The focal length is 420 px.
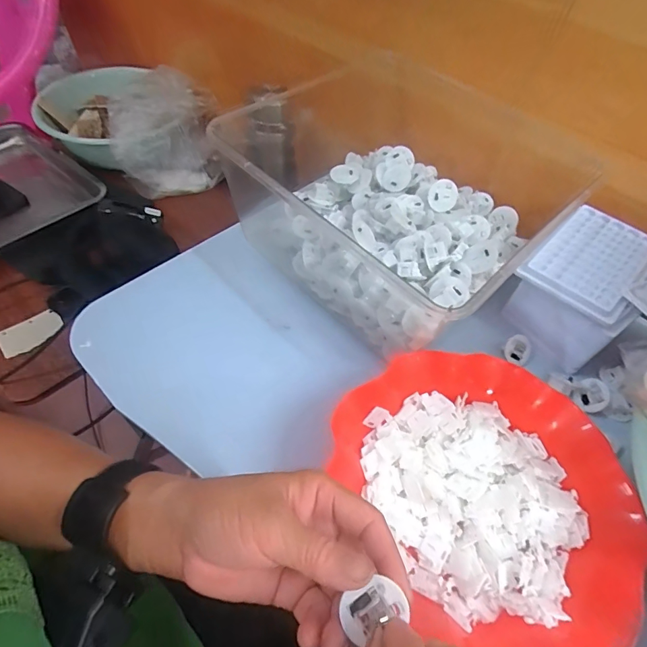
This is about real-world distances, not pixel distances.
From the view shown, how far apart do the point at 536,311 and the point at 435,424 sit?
18.0cm

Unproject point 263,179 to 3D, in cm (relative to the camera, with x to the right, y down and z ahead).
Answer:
(-5.2, -12.4, 36.4)

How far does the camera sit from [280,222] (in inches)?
19.59

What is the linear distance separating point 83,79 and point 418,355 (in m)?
0.877

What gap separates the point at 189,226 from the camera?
78.4cm

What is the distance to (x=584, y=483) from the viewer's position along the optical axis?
331 millimetres

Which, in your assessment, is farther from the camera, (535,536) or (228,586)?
(535,536)

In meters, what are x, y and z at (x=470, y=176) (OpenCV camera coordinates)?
(0.210, -0.211, 0.603)

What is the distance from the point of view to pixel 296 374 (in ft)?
1.396

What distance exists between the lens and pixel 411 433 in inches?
14.15

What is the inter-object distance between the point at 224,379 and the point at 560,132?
51.3cm

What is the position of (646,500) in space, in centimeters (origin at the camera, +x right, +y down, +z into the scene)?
(22.3, 12.2, 29.1)

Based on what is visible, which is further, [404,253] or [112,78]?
[112,78]

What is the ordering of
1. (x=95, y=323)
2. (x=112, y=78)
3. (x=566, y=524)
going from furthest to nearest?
1. (x=112, y=78)
2. (x=95, y=323)
3. (x=566, y=524)

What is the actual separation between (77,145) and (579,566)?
942mm

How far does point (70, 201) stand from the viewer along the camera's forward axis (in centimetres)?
76.2

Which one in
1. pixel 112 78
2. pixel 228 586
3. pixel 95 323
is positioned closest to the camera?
pixel 228 586

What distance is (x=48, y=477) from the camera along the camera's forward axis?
0.857 feet

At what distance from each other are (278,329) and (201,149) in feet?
1.720

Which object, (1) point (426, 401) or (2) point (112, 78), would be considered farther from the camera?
(2) point (112, 78)

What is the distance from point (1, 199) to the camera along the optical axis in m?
0.784

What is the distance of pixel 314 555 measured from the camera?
20.8cm

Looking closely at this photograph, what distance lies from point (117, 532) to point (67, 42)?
1457 mm
